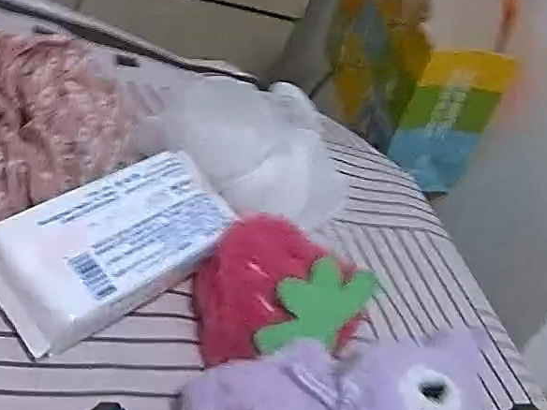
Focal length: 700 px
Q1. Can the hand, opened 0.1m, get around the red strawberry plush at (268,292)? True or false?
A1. True

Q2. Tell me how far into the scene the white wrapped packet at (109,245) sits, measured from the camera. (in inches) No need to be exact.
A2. 8in

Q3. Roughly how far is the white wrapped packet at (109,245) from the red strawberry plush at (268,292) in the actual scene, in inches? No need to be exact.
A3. 2in

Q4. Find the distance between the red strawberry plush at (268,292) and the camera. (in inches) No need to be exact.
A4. 9in

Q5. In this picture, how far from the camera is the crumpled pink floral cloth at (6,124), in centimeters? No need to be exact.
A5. 22cm

